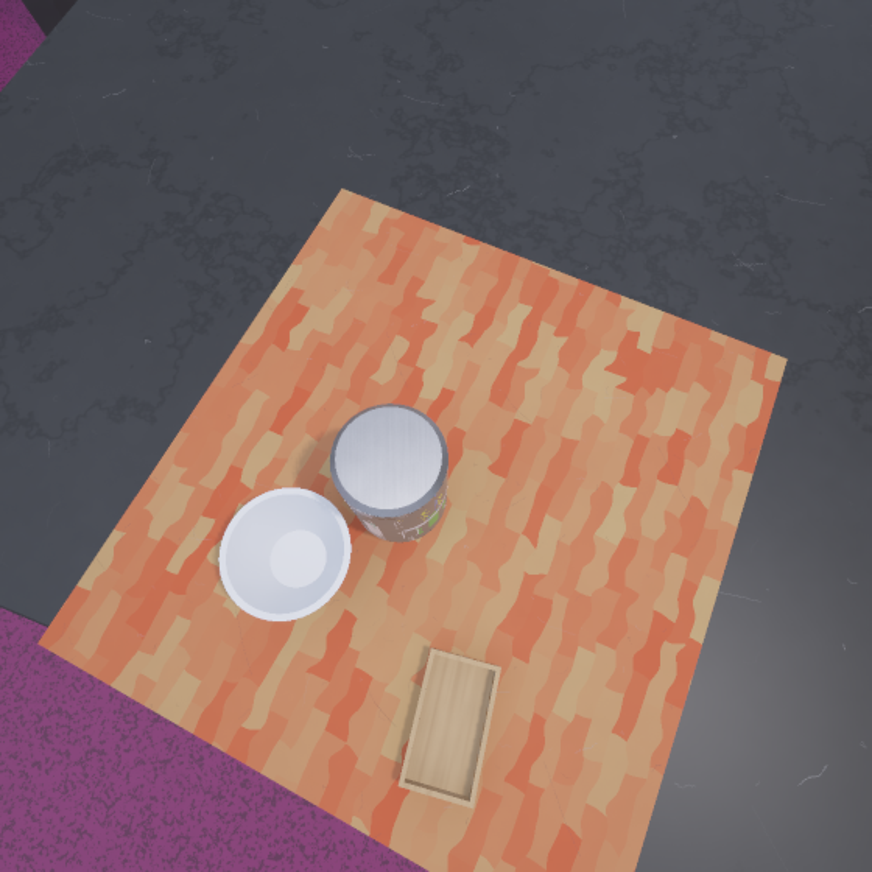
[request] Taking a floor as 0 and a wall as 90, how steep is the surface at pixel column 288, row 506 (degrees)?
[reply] around 62 degrees
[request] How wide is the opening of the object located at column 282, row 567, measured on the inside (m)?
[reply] around 0.083 metres
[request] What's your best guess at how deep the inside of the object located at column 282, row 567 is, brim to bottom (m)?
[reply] around 0.037 metres
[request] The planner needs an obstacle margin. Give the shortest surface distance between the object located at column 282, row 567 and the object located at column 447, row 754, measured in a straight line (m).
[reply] around 0.080 metres
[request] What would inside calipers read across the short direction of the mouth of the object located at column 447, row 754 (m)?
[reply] around 0.045 metres
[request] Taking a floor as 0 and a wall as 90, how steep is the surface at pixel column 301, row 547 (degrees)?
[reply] around 0 degrees
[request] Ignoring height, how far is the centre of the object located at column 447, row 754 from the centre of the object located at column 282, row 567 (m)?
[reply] around 0.161 metres
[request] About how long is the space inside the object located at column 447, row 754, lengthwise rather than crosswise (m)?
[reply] around 0.081 metres
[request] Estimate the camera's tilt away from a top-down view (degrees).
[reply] around 19 degrees
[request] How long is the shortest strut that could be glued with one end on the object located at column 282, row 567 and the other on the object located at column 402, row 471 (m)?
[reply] around 0.008 metres
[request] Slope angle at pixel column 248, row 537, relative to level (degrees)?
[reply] around 62 degrees
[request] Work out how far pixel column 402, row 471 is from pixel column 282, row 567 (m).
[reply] around 0.149 metres
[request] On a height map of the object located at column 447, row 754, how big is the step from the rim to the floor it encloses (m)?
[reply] around 0.011 metres
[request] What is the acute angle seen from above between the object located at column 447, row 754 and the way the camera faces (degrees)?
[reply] around 16 degrees
